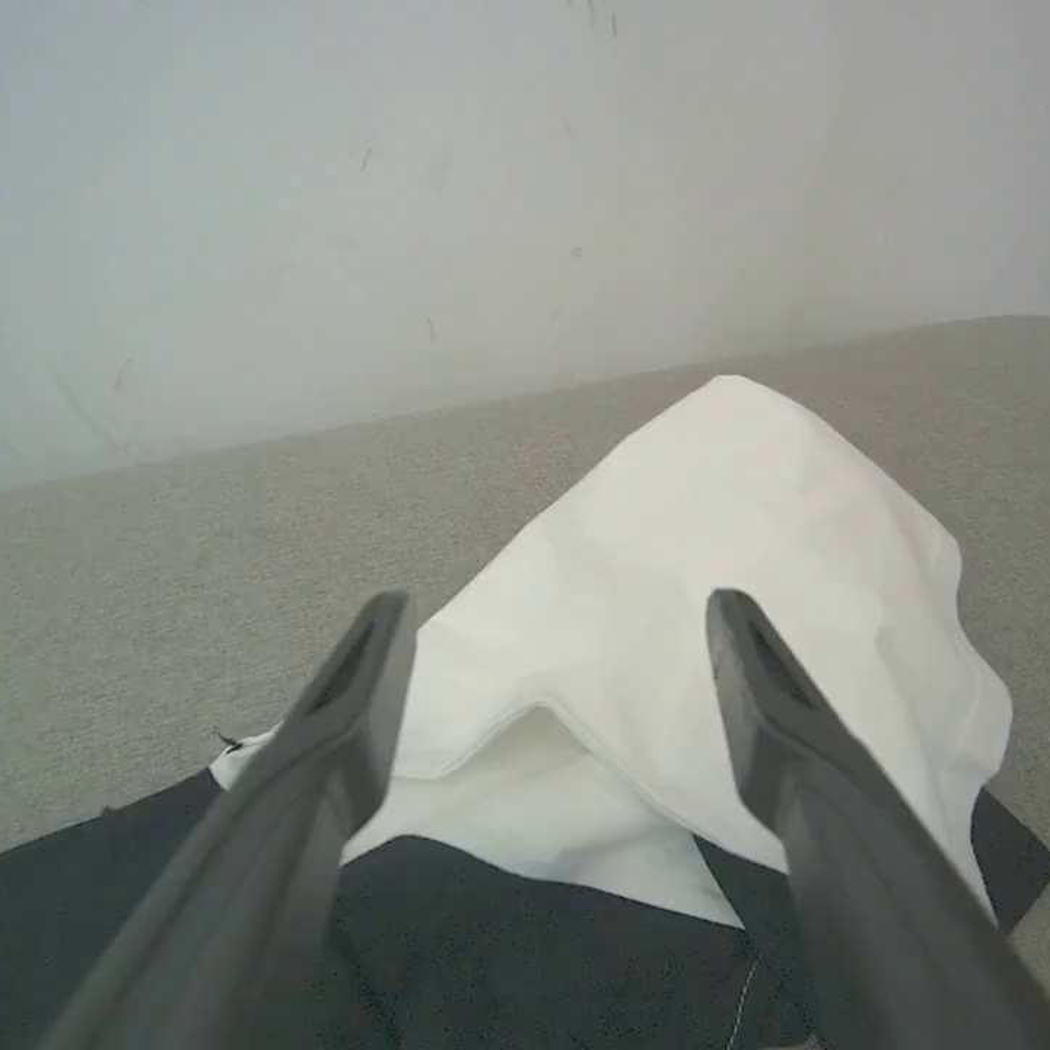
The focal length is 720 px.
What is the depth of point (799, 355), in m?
0.502
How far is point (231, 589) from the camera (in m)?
0.310
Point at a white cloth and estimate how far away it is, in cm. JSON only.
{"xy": [565, 756], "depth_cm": 24.6}
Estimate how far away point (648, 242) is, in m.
0.596
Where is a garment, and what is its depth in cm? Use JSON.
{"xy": [480, 957], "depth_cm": 20.4}
